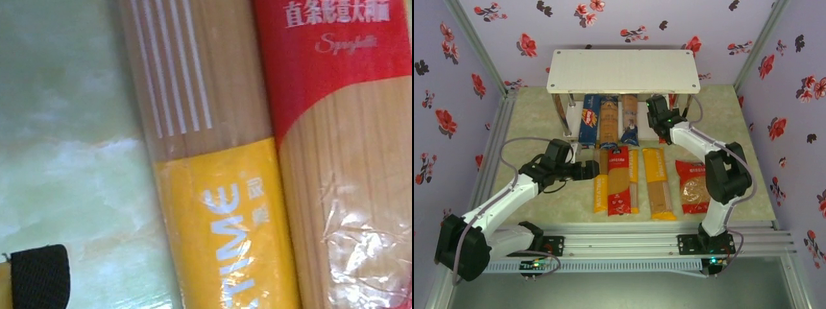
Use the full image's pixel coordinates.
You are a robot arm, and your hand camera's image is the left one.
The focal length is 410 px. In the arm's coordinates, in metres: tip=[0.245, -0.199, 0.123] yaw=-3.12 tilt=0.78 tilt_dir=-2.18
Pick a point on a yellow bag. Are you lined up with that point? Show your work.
Yellow bag: pixel (218, 219)
Where the gripper would land, going straight down: (134, 206)
Offset right in the picture ≈ 0.030 m
Offset up in the picture ≈ -0.004 m
Picture right, in the arm's axes = (cos(yaw), sin(yaw)) = (cos(-3.12), sin(-3.12)) = (-1.000, -0.022)
Picture up, in the arm's axes = (-sin(yaw), cos(yaw)) = (0.022, -1.000)
Move = offset right × picture right + offset up × picture up = 0.030 × (-1.000, -0.022) + (-0.004) × (0.022, -1.000) = (-0.030, 0.003) m
Target = tip + move = (0.245, -0.199) + (-0.030, 0.003) = (0.215, -0.196) m
Distance to move = √((-0.030)² + 0.003²) = 0.030 m
Lined up (within 0.02 m)? 0.030 ≥ 0.02, so no
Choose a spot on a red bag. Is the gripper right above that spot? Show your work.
Red bag: pixel (353, 137)
Where the gripper would land, going straight down: (134, 206)
Offset right in the picture ≈ 0.093 m
Offset up in the picture ≈ 0.035 m
Picture right, in the arm's axes = (cos(yaw), sin(yaw)) = (cos(-3.12), sin(-3.12)) = (-1.000, -0.022)
Picture up, in the arm's axes = (-sin(yaw), cos(yaw)) = (0.022, -1.000)
Move = offset right × picture right + offset up × picture up = 0.093 × (-1.000, -0.022) + 0.035 × (0.022, -1.000) = (-0.092, -0.037) m
Target = tip + move = (0.245, -0.199) + (-0.092, -0.037) = (0.153, -0.236) m
Distance to move = √((-0.092)² + (-0.037)²) = 0.099 m
Lined up (within 0.02 m)? 0.099 ≥ 0.02, so no
